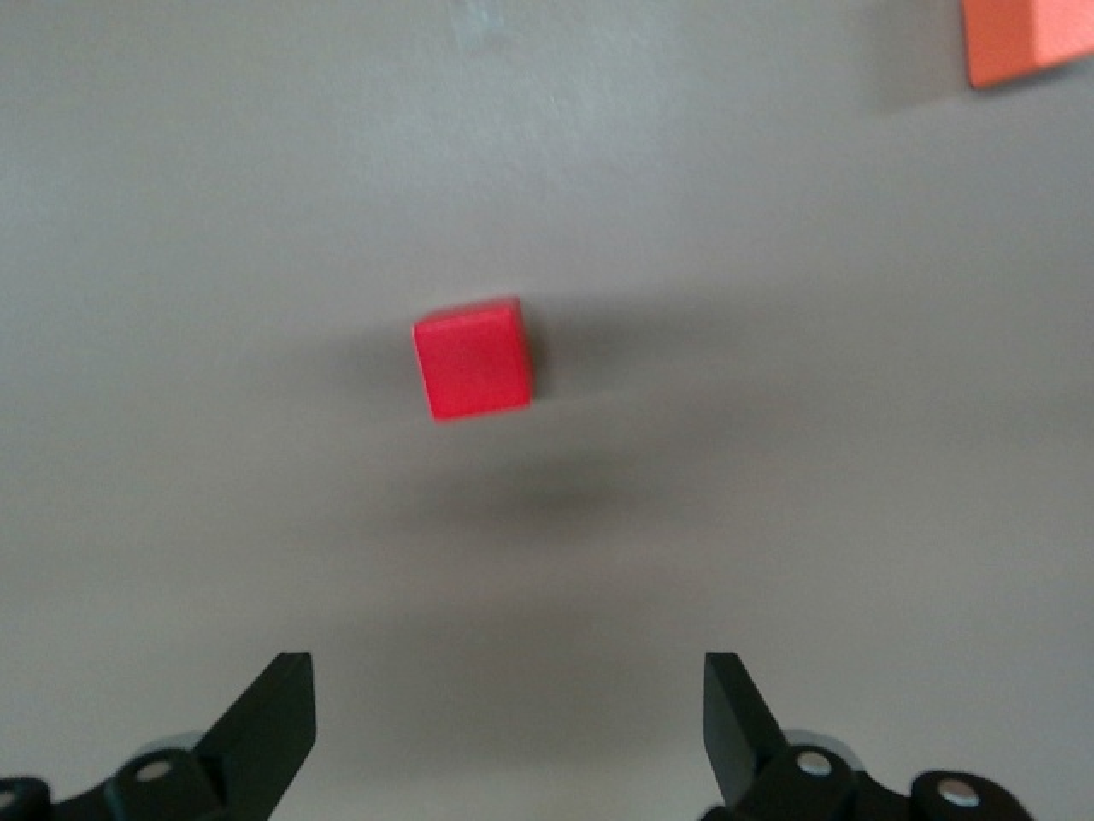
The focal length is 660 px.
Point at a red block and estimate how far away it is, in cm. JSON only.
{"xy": [472, 346], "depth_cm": 30.7}
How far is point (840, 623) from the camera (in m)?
0.406
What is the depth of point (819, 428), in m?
0.368
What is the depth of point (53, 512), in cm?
38.2
